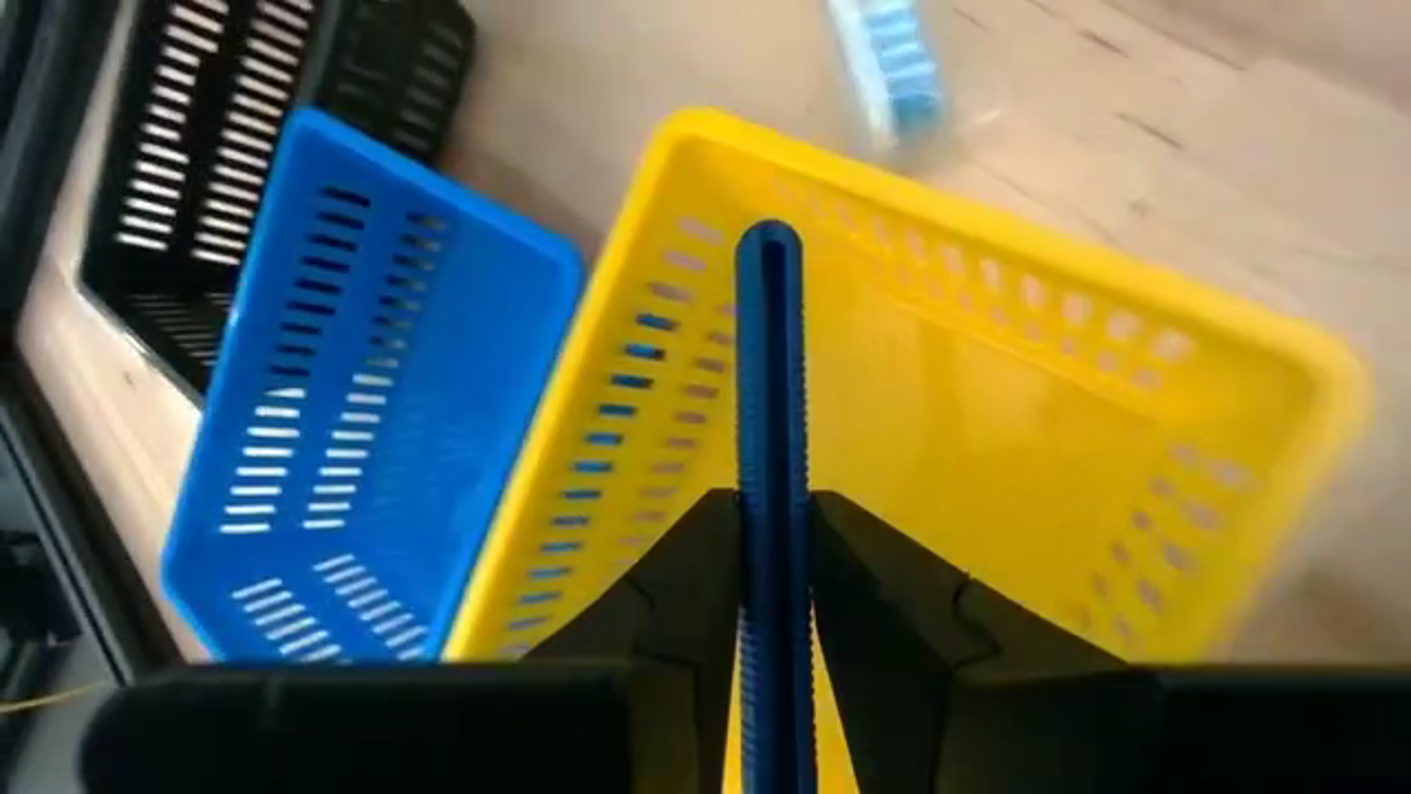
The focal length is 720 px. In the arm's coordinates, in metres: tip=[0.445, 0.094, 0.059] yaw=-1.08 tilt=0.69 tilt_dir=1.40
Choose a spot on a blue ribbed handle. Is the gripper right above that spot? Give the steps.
Blue ribbed handle: pixel (777, 647)
Spot straight below the gripper: (906, 500)
Offset right in the picture ~ 0.008 m (measured parallel to the ground, though from here the point appears left of the landing spot)
Offset up in the picture ~ -0.013 m
Picture right, in the arm's axes = (cos(yaw), sin(yaw)) = (cos(-1.08), sin(-1.08)) = (0.471, -0.882)
Picture up, in the arm's axes = (-sin(yaw), cos(yaw)) = (0.882, 0.471)
Move = offset right * picture right + offset up * picture up = 0.008 * (0.471, -0.882) + (-0.013) * (0.882, 0.471) = (-0.008, -0.013) m
Target = tip + move = (0.445, 0.094) + (-0.008, -0.013) = (0.437, 0.081) m
Distance to move = sqrt((-0.008)**2 + (-0.013)**2) = 0.015 m
Lined up (within 0.02 m)? 0.015 < 0.02, so yes
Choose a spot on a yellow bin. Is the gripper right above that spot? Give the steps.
Yellow bin: pixel (1081, 417)
Spot straight below the gripper: (906, 500)
Offset right in the picture ~ 0.036 m
Offset up in the picture ~ 0.018 m
Picture right, in the arm's axes = (cos(yaw), sin(yaw)) = (cos(-1.08), sin(-1.08)) = (0.471, -0.882)
Picture up, in the arm's axes = (-sin(yaw), cos(yaw)) = (0.882, 0.471)
Move = offset right * picture right + offset up * picture up = 0.036 * (0.471, -0.882) + 0.018 * (0.882, 0.471) = (0.033, -0.023) m
Target = tip + move = (0.445, 0.094) + (0.033, -0.023) = (0.478, 0.071) m
Distance to move = sqrt(0.033**2 + (-0.023)**2) = 0.040 m
Lined up (within 0.02 m)? 0.040 >= 0.02, so no
